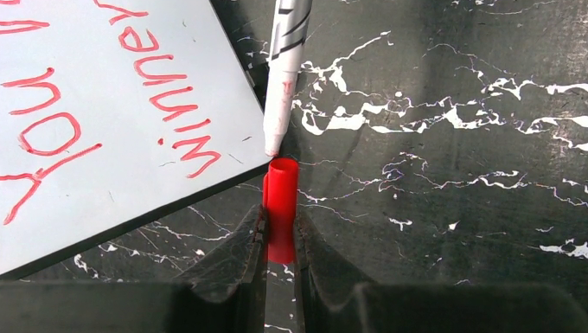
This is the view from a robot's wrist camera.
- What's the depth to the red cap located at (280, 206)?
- Roughly 13.4 cm
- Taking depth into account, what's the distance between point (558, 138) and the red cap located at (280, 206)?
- Roughly 19.2 cm
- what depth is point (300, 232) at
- Roughly 11.1 cm
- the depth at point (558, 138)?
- Roughly 22.7 cm
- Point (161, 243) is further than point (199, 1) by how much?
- Roughly 8.8 cm
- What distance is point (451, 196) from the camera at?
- Roughly 25.4 cm
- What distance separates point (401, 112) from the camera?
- Roughly 26.1 cm
